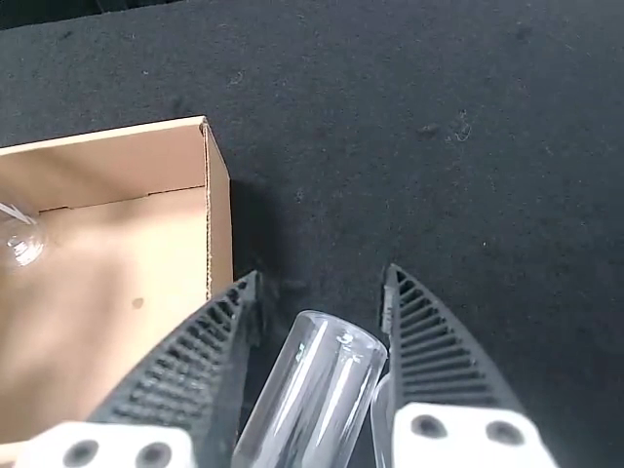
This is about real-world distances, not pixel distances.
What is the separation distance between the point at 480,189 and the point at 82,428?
21.8 centimetres

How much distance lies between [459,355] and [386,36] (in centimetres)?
26.7

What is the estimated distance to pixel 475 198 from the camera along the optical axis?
0.239 meters

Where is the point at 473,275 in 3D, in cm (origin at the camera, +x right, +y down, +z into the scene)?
(8.2, 2.3, 21.8)

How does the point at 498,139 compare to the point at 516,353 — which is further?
the point at 498,139

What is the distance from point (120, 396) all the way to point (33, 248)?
0.671 feet

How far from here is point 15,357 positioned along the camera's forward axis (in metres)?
0.225

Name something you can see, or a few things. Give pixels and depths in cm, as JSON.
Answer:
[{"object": "box floor", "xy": [107, 283], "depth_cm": 24.0}]

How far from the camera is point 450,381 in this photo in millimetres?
92

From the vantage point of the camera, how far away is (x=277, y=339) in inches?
8.43

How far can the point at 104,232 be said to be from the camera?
0.256 meters

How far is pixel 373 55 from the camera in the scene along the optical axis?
30.2 centimetres

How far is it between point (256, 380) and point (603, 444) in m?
0.146

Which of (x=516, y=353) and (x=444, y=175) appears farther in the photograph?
(x=444, y=175)

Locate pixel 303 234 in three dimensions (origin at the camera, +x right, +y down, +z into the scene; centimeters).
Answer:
(-0.1, 0.4, 24.1)

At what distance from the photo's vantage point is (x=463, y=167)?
0.817 feet

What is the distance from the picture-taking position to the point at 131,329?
225mm
